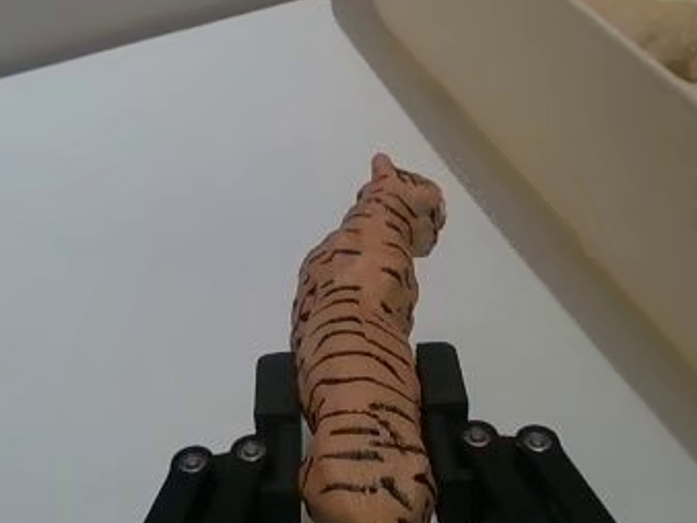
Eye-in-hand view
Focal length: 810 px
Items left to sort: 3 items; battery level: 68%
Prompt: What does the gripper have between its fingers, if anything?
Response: The gripper is holding a toy tiger.

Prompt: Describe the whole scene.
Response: A black gripper reaches in from the bottom of the view with an orange, dark-striped toy tiger between its fingers. Below it is a plain, pale surface. On the right is the side of a cream-coloured container with something tan partly visible inside.

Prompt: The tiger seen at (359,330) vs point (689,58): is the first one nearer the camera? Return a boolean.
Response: True

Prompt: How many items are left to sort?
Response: There are 3 items left to sort.

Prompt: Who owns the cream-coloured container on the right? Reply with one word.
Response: Unknown

